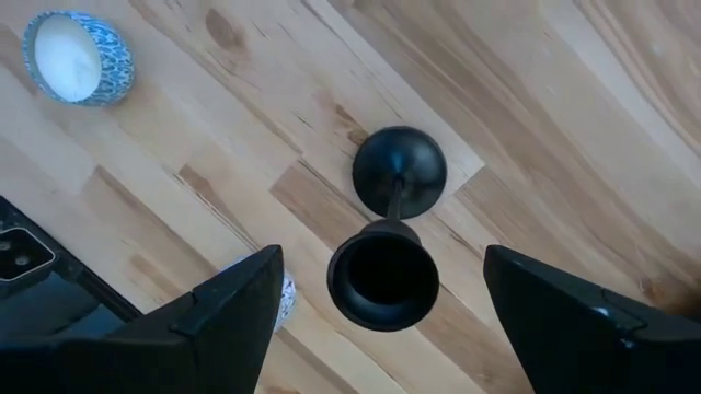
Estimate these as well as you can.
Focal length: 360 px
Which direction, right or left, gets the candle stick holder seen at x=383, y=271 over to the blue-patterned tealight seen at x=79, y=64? Left
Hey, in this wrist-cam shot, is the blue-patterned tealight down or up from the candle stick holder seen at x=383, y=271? Up
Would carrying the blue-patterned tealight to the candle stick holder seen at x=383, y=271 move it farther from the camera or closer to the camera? Closer
